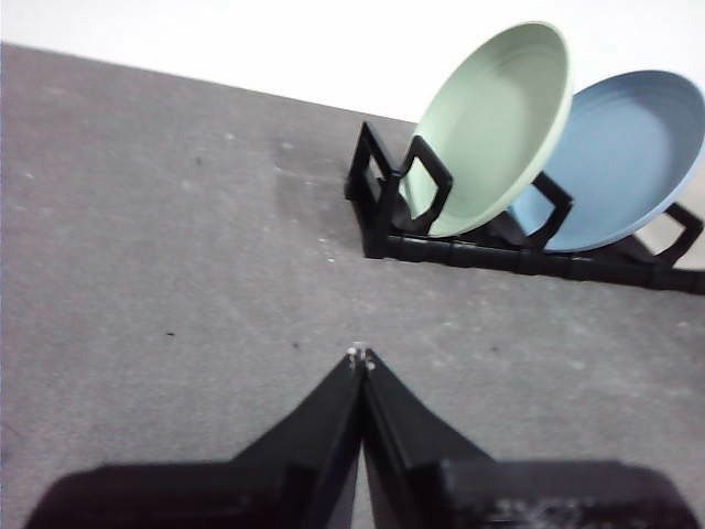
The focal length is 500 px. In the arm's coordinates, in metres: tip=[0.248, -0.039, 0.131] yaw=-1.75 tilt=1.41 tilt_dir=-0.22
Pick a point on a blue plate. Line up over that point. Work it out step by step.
Blue plate: at (617, 154)
Where the gripper would land: below the image
Error right in the image ≈ 0.252 m
Error up in the image ≈ 0.371 m
Image right, in the arm's axes = (cos(yaw), sin(yaw)) = (cos(-1.75), sin(-1.75)) = (-0.178, -0.984)
Image up, in the arm's axes = (-sin(yaw), cos(yaw)) = (0.984, -0.178)
Move = error right · image right + error up · image up = 0.252 · (-0.178, -0.984) + 0.371 · (0.984, -0.178) = (0.320, -0.314) m
Target = tip + move = (0.248, -0.039) + (0.320, -0.314) = (0.568, -0.353) m
Length of the move = √(0.320² + (-0.314)²) = 0.448 m
Lined up already (within 0.02 m)? 0.448 ≥ 0.02, so no
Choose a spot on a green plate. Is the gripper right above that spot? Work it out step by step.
Green plate: at (492, 126)
Where the gripper would land: below the image
Error right in the image ≈ 0.124 m
Error up in the image ≈ 0.364 m
Image right, in the arm's axes = (cos(yaw), sin(yaw)) = (cos(-1.75), sin(-1.75)) = (-0.178, -0.984)
Image up, in the arm's axes = (-sin(yaw), cos(yaw)) = (0.984, -0.178)
Move = error right · image right + error up · image up = 0.124 · (-0.178, -0.984) + 0.364 · (0.984, -0.178) = (0.336, -0.187) m
Target = tip + move = (0.248, -0.039) + (0.336, -0.187) = (0.584, -0.226) m
Length of the move = √(0.336² + (-0.187)²) = 0.385 m
Lined up (within 0.02 m)? 0.385 ≥ 0.02, so no
